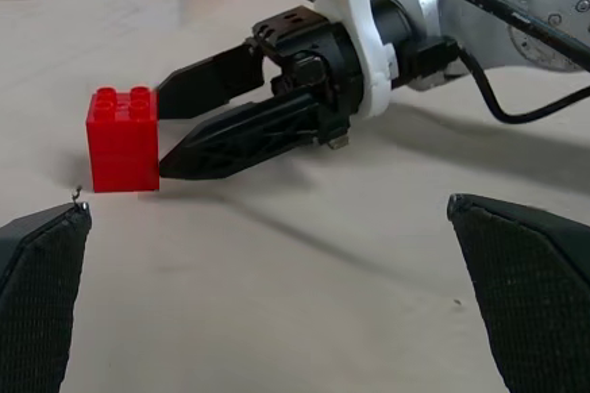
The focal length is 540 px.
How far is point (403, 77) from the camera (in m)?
0.258
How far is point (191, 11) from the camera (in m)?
0.543
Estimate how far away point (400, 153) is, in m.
0.294
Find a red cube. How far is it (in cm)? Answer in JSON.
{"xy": [124, 139], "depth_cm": 24.0}
